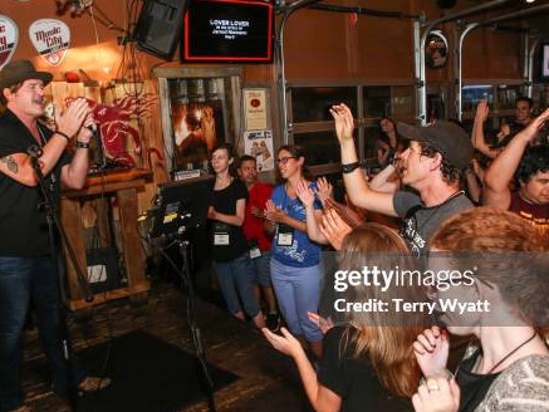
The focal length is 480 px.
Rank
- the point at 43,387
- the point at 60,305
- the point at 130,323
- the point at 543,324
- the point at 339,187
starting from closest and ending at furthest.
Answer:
1. the point at 543,324
2. the point at 60,305
3. the point at 43,387
4. the point at 130,323
5. the point at 339,187

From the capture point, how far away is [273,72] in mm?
6264

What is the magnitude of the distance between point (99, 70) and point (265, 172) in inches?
93.1

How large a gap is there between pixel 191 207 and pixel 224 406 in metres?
1.33

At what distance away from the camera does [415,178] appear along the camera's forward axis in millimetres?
2161

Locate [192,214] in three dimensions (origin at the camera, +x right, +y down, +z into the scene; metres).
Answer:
(-0.41, 0.04, 2.38)

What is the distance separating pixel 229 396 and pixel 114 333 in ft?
4.70

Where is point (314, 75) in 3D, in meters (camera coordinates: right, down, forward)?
(0.55, -1.80, 6.70)

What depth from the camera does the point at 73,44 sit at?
15.7ft

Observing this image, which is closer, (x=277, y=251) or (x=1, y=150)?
(x=1, y=150)

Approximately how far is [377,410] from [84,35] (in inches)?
186

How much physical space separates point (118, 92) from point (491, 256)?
4612mm

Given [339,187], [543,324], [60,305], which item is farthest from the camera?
[339,187]

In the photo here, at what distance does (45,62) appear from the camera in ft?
15.2

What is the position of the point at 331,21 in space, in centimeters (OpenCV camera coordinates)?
(79, -261, 685)

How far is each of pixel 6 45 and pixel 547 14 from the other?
34.1ft

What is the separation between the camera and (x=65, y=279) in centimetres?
440

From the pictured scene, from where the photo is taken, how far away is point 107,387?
3118 mm

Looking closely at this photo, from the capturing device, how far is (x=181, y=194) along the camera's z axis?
7.59 feet

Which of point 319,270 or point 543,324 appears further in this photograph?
point 319,270

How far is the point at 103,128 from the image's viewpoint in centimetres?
494

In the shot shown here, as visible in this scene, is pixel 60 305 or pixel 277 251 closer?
pixel 60 305

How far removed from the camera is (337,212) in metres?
2.39
